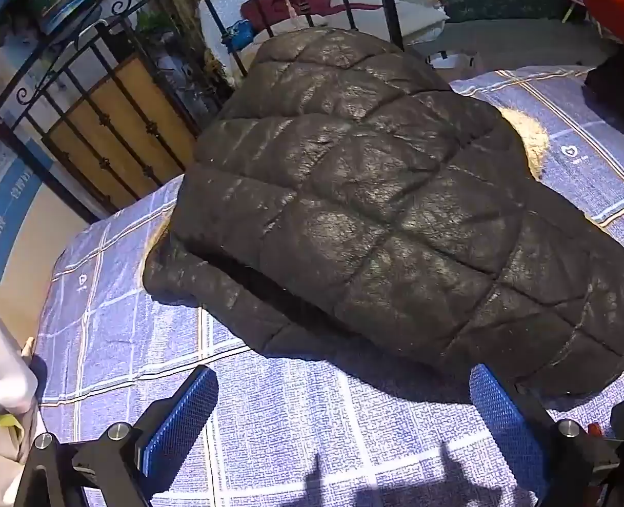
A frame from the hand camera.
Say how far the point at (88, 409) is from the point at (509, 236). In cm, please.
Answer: 57.2 centimetres
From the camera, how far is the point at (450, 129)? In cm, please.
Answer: 22.1 centimetres
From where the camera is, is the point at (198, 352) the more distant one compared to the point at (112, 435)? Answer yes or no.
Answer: Yes
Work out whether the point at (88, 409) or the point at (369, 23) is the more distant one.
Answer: The point at (369, 23)
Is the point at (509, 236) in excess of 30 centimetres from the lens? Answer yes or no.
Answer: No
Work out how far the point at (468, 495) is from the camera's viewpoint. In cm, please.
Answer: 16.8 centimetres
